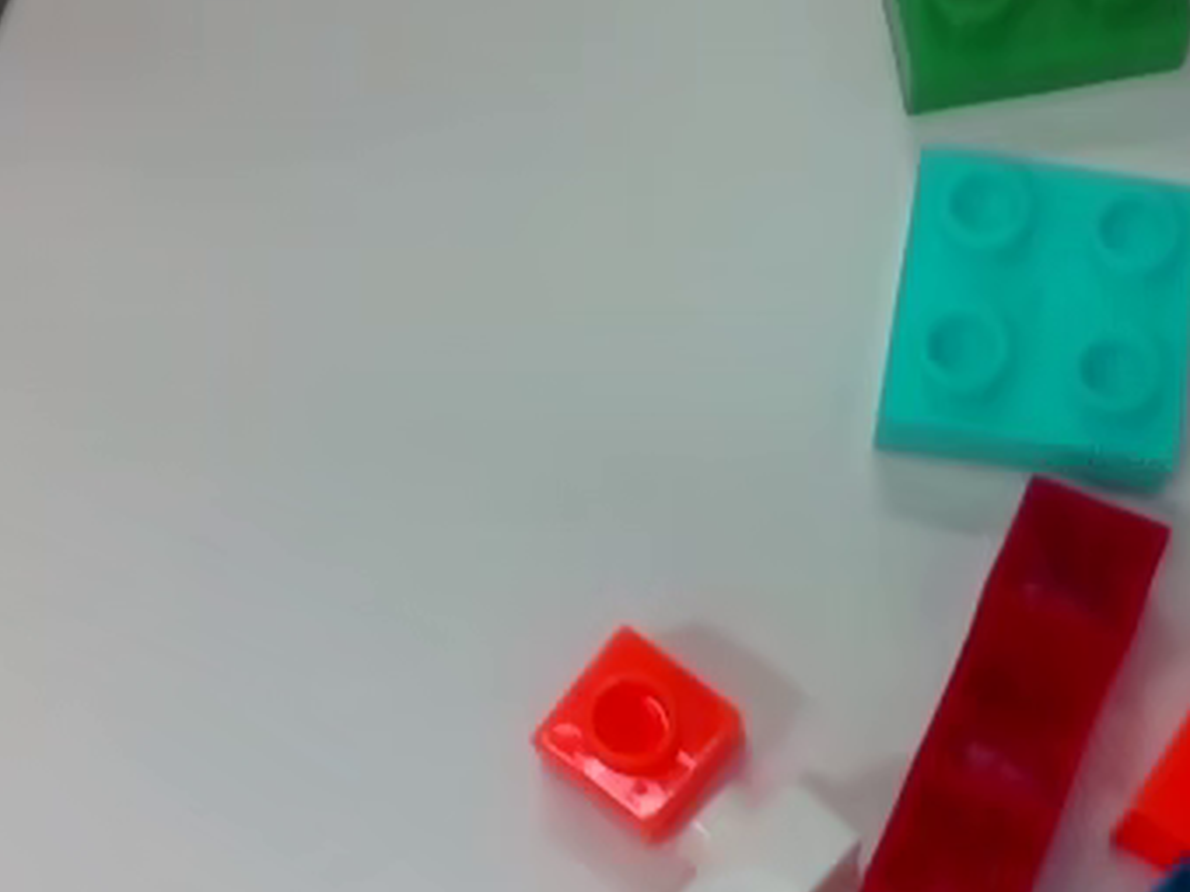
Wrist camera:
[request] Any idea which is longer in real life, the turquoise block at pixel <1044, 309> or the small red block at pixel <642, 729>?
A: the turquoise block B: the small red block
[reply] A
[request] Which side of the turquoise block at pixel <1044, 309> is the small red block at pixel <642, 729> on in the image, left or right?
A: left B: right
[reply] A
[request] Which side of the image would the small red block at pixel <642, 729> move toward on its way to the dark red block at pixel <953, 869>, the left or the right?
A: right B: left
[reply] A
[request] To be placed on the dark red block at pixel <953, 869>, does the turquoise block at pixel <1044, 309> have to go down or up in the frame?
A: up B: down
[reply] B
